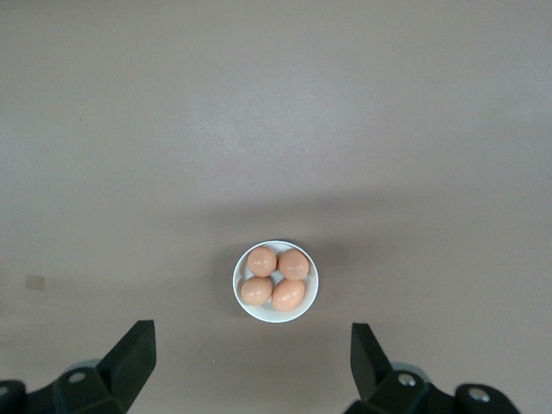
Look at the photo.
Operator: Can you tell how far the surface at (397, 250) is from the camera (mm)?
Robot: About 505 mm.
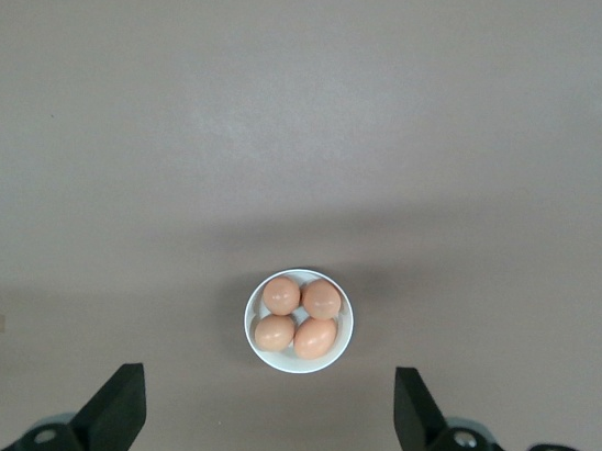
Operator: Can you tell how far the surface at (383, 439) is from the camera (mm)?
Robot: About 535 mm.
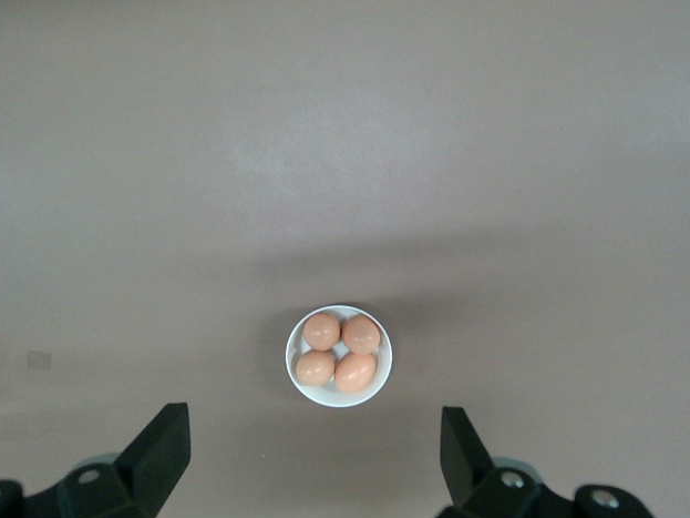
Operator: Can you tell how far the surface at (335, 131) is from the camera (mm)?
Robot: About 487 mm.
